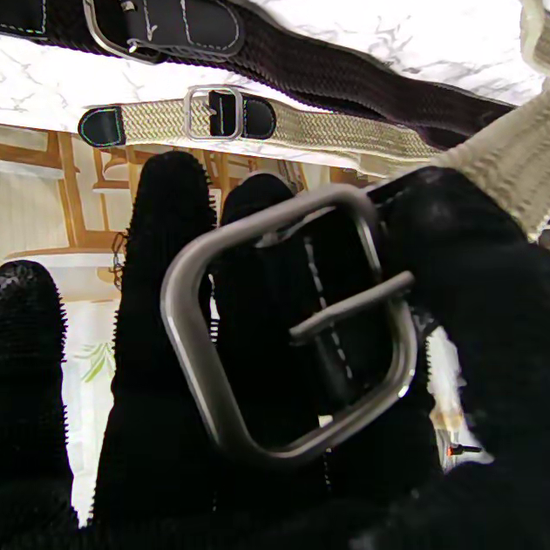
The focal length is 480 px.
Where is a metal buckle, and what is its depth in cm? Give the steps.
Pixel: (234, 91)
Edges: (184, 113), (244, 113)
Span in pixels = 244 - 184 = 60 px
Physical span: about 4.6 cm
Depth = focal length * physical span / span in pixels = 480 * 4.6 / 60 = 36.8 cm
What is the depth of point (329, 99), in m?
0.308
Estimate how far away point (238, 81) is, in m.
0.347
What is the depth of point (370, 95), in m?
0.307
